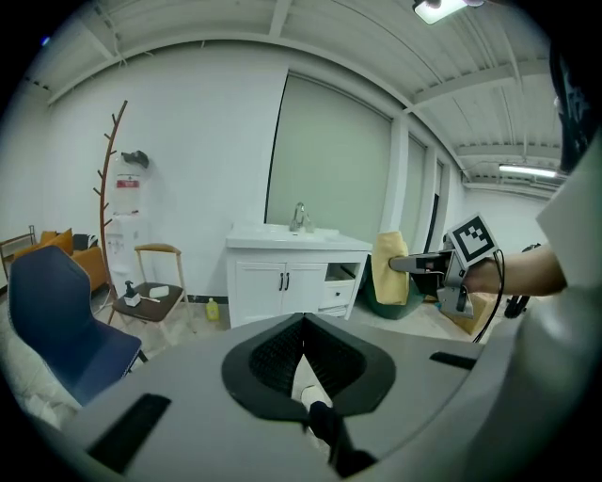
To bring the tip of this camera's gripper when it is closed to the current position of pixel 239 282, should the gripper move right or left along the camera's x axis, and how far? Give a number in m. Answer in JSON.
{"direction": "left", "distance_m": 0.379}

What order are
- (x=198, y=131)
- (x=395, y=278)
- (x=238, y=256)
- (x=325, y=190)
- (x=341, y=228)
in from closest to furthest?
(x=395, y=278) < (x=238, y=256) < (x=198, y=131) < (x=325, y=190) < (x=341, y=228)

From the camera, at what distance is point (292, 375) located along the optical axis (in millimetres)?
84

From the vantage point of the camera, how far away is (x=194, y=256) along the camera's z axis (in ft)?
3.567

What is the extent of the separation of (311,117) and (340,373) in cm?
184.9

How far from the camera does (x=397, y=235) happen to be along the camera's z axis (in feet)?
0.859

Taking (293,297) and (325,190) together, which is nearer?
(293,297)

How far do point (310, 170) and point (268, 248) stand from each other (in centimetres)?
102.0

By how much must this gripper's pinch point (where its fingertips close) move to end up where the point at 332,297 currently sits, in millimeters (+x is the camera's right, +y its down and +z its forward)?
(232, 372, 952)

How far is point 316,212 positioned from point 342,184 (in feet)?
1.510

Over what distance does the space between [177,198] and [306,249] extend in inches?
45.06

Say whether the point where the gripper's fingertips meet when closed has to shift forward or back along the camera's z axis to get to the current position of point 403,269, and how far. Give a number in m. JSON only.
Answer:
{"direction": "forward", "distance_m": 0.127}

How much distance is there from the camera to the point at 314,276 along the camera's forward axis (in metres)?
0.955

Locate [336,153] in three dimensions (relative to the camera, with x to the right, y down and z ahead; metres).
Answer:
(0.384, -0.996, 1.414)

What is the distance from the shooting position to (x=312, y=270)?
3.078 ft

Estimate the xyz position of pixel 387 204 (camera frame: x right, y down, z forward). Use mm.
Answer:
(1199, -538, 1792)

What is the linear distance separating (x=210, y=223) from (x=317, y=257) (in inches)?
36.58

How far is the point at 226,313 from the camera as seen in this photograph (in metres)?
1.162

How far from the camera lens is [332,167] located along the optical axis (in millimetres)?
1437

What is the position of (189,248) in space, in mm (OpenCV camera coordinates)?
(-985, 45, 1058)

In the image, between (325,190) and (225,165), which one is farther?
(325,190)

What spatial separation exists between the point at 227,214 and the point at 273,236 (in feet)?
1.779

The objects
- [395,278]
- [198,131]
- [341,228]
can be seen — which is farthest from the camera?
[341,228]

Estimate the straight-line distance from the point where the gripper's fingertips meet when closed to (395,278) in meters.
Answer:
0.236

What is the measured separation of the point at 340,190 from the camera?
60.25 inches

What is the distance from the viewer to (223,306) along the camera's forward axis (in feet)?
4.065
